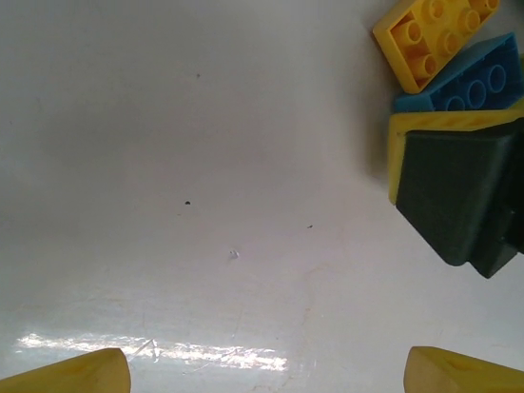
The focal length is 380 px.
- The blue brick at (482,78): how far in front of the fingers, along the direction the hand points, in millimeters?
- 119 mm along the approach axis.
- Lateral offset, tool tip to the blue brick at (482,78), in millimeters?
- Roughly 102 mm right for the blue brick at (482,78).
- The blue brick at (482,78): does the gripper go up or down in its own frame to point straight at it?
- To aim directly at the blue brick at (482,78), the end effector must shift, in its own frame, up.
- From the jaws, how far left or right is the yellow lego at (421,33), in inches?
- 2.6 in right or so.
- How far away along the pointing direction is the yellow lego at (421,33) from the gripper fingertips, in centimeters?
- I'd say 10.5 cm.
